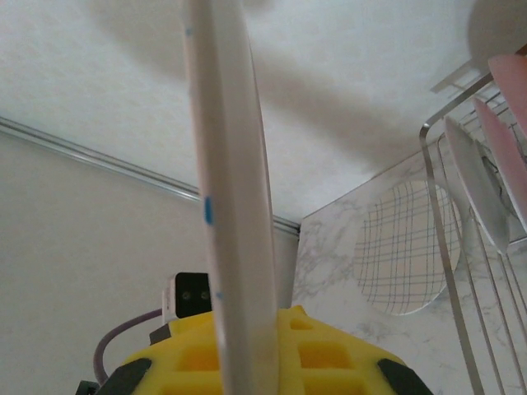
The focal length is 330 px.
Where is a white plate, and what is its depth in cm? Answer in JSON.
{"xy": [491, 213], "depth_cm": 33.8}
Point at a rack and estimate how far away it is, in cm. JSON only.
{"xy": [489, 281], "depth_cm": 44.3}
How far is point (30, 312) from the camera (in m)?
0.69
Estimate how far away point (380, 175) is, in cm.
74.2
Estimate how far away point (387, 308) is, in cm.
58.0
